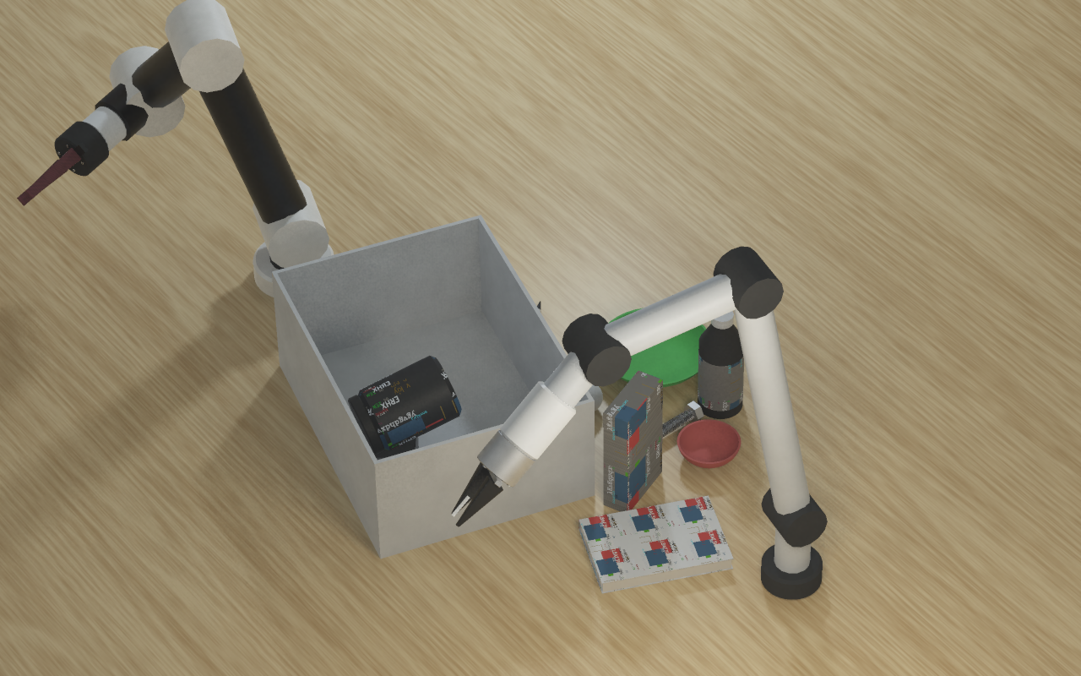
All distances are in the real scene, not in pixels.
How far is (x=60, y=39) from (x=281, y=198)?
717mm

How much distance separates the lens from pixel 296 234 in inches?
197.82

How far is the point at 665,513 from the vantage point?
4.750m

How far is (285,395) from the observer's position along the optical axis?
495.4 centimetres

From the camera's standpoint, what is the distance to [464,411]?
4.922 m

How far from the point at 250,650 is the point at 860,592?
779 mm

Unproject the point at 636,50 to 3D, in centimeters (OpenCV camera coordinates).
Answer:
(14.4, -43.3, 550.7)

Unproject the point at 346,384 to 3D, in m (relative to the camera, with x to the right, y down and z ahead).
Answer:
(-0.263, 0.064, 4.964)

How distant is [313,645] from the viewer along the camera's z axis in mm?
4612

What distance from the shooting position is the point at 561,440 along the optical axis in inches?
185.51

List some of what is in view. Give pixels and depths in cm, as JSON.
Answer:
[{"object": "bottle", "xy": [720, 369], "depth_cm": 484.6}, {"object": "book", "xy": [655, 544], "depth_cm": 470.8}]

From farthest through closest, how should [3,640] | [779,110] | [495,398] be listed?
[779,110], [495,398], [3,640]

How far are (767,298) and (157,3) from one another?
1.645 m

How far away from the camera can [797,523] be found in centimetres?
456.6

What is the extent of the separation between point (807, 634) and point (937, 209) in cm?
85.5

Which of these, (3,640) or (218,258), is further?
(218,258)

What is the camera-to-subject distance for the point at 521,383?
496.1cm

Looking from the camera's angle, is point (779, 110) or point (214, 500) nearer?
point (214, 500)
